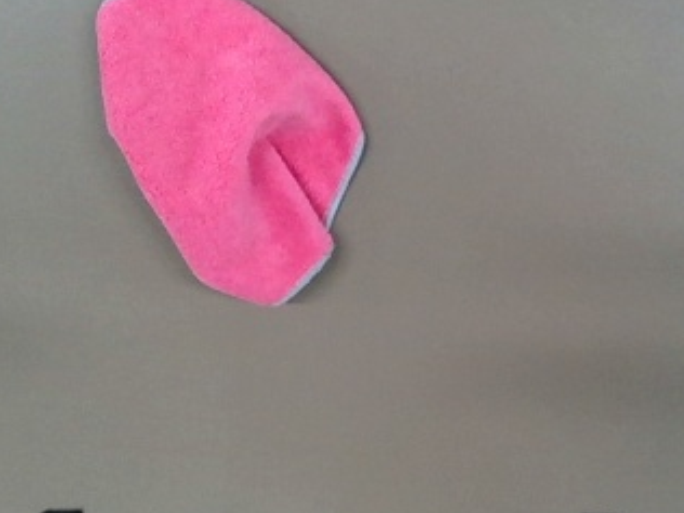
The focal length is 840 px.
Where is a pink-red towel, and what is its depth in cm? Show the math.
Pixel: (241, 139)
Opposite edges: (140, 185), (323, 69)
Apparent size = √((323 - 140)² + (185 - 69)²) = 217 px
True size ≈ 14.2 cm
Distance from the camera = focal length · true size / apparent size = 840 · 14.2 / 217 = 55.0 cm
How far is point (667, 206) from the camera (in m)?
0.58
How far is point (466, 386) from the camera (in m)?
0.60
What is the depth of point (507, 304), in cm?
59.3
